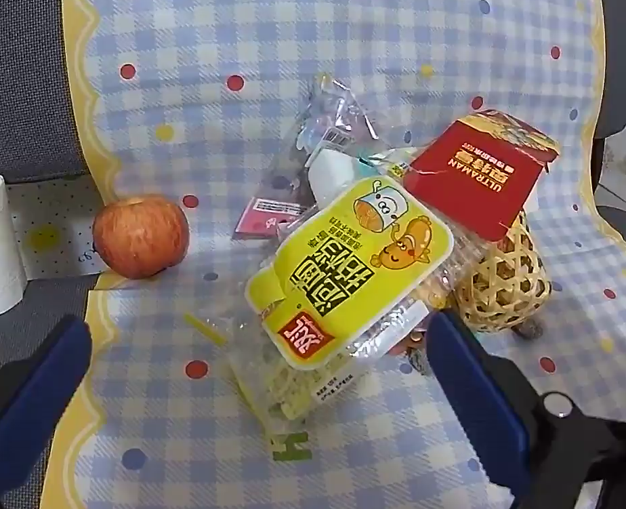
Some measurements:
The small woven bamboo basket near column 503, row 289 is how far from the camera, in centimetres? Seen from the camera, the small woven bamboo basket near column 503, row 289 lies at a depth of 24.3 centimetres.
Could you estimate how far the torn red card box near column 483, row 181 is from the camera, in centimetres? The z-distance from the camera to the torn red card box near column 483, row 181 is 26.4 centimetres.
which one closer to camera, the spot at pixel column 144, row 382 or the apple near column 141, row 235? When the spot at pixel column 144, row 382 and the apple near column 141, row 235 are compared by distance to the camera, the closer is the spot at pixel column 144, row 382.
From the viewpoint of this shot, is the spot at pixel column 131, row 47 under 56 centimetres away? yes
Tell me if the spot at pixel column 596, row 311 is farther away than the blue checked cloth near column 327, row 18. yes
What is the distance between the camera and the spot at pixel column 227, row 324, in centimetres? The camera sees the spot at pixel column 227, row 324 at a depth of 30.2 centimetres.
